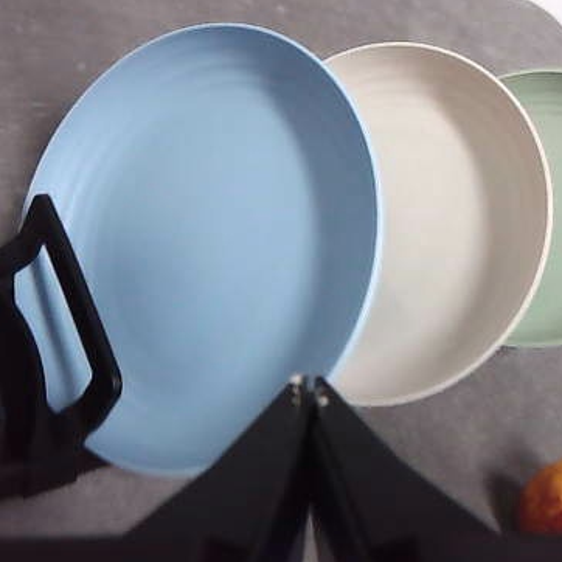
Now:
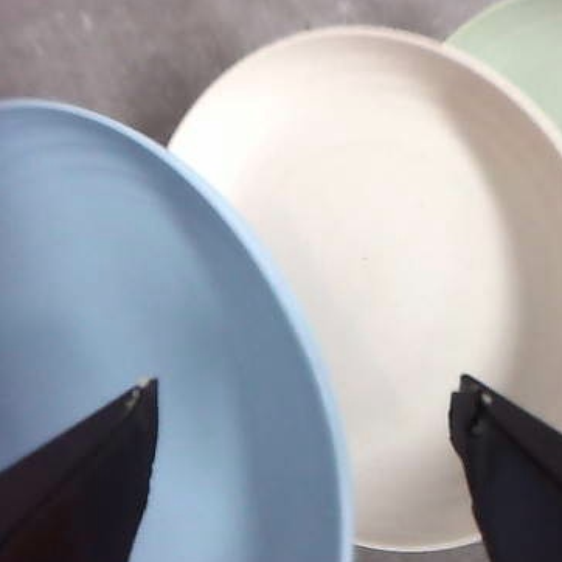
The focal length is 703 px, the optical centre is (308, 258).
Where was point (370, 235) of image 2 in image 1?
[386, 192]
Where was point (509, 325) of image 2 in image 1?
[485, 232]
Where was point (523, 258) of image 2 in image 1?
[493, 185]
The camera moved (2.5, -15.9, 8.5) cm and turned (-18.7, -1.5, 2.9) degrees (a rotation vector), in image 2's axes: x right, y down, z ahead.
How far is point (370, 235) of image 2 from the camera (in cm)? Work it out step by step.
Same point in image 1: (386, 192)
Lens distortion: small
Without the rotation = (386, 192) rotated by (18.7, 1.5, -2.9) degrees = (403, -61)
Disparity in y = -61 - 235 = -296 px
Pixels from centre = -61 - 258 = -319 px
Depth = (focal length * move down - pixels from centre * move ahead) / disparity = (703 * (-15.9) - (-319) * 8.5) / (-296) = (-11177.7 - (-2711.5)) / (-296) = -8466.2 / (-296) = 28.6 cm
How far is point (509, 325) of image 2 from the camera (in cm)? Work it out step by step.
Same point in image 1: (485, 232)
Lens distortion: small
Without the rotation = (485, 232) rotated by (18.7, 1.5, -2.9) degrees = (511, -21)
Disparity in y = -21 - 325 = -346 px
Pixels from centre = -21 - 258 = -279 px
Depth = (focal length * move down - pixels from centre * move ahead) / disparity = (703 * (-15.9) - (-279) * 8.5) / (-346) = (-11177.7 - (-2371.5)) / (-346) = -8806.2 / (-346) = 25.5 cm
